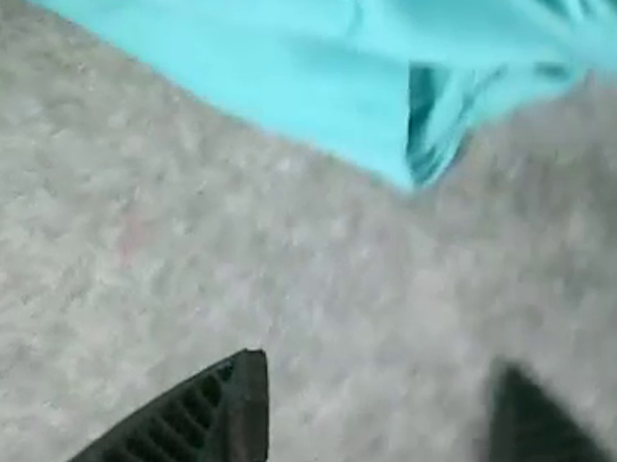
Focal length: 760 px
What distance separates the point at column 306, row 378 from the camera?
23.6 cm
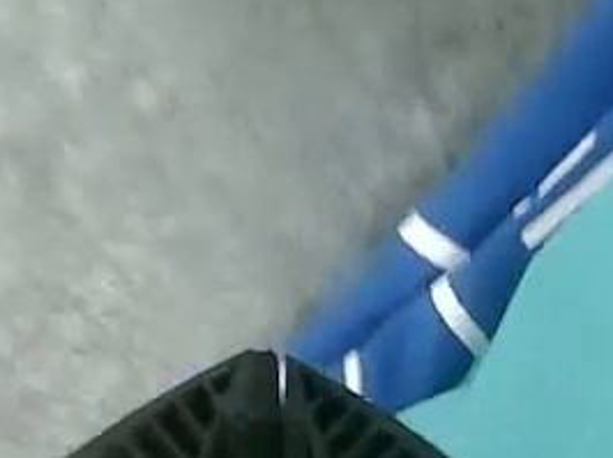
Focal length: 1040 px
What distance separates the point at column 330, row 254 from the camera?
19.0 cm
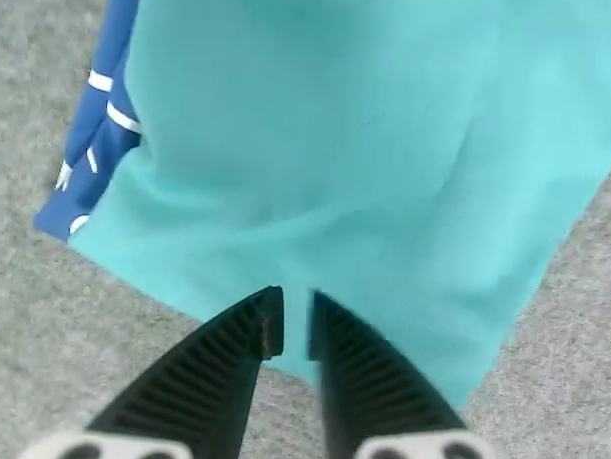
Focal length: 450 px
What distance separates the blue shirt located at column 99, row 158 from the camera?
16.6 cm
